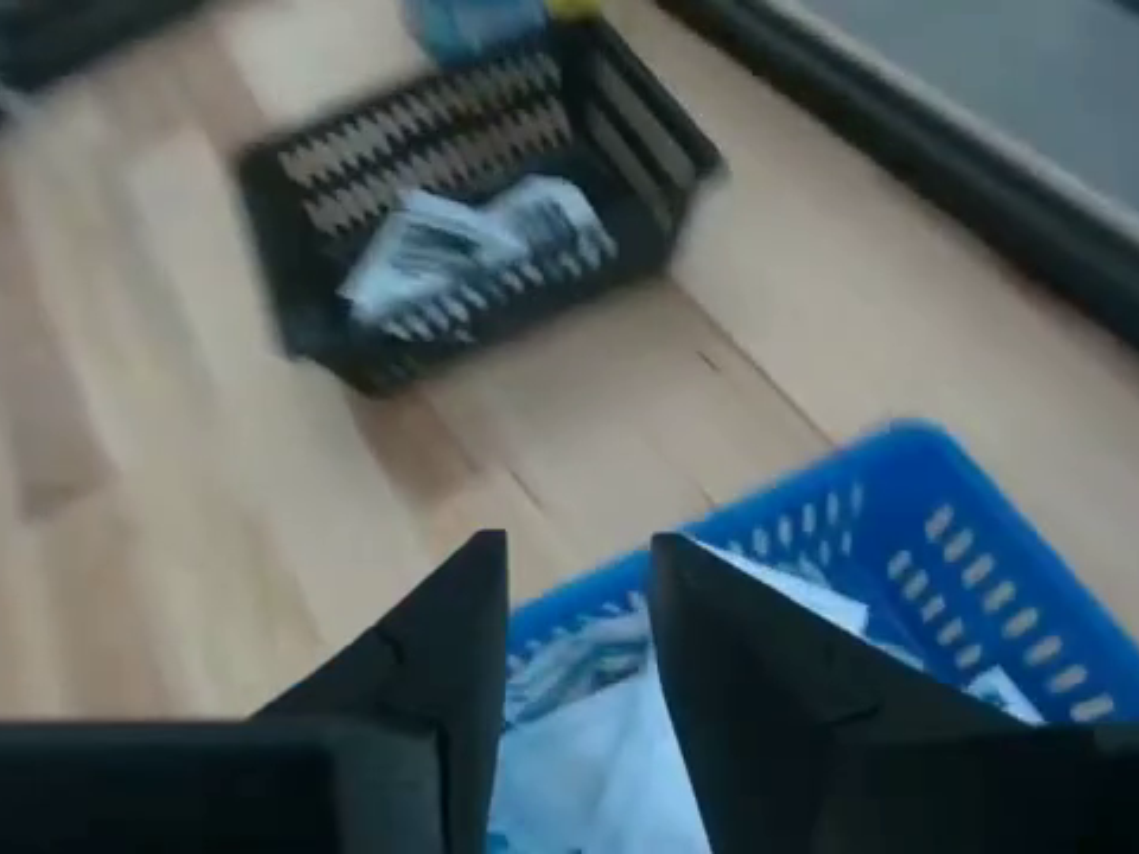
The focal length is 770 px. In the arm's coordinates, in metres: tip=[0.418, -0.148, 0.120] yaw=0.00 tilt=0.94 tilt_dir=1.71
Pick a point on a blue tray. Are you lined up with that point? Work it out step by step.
Blue tray: pixel (933, 570)
Where the gripper would land if lowered straight down: (623, 708)
Gap right in the image ≈ 0.082 m
Gap up in the image ≈ 0.033 m
Image right, in the arm's axes = (cos(yaw), sin(yaw)) = (cos(0.00), sin(0.00)) = (1.000, 0.000)
Image up, in the arm's axes = (-sin(yaw), cos(yaw)) = (0.000, 1.000)
Move = gap right × image right + gap up × image up = 0.082 × (1.000, 0.000) + 0.033 × (0.000, 1.000) = (0.082, 0.033) m
Target = tip + move = (0.418, -0.148) + (0.082, 0.033) = (0.500, -0.115) m
Length of the move = √(0.082² + 0.033²) = 0.088 m
Lined up (within 0.02 m)? 0.088 ≥ 0.02, so no
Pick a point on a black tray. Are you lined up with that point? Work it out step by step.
Black tray: pixel (485, 217)
Where the gripper would land if lowered straight down: (623, 708)
Gap right in the image ≈ -0.042 m
Gap up in the image ≈ 0.202 m
Image right, in the arm's axes = (cos(yaw), sin(yaw)) = (cos(0.00), sin(0.00)) = (1.000, 0.000)
Image up, in the arm's axes = (-sin(yaw), cos(yaw)) = (0.000, 1.000)
Move = gap right × image right + gap up × image up = -0.042 × (1.000, 0.000) + 0.202 × (0.000, 1.000) = (-0.042, 0.202) m
Target = tip + move = (0.418, -0.148) + (-0.042, 0.202) = (0.376, 0.054) m
Length of the move = √((-0.042)² + 0.202²) = 0.206 m
Lined up (within 0.02 m)? 0.206 ≥ 0.02, so no
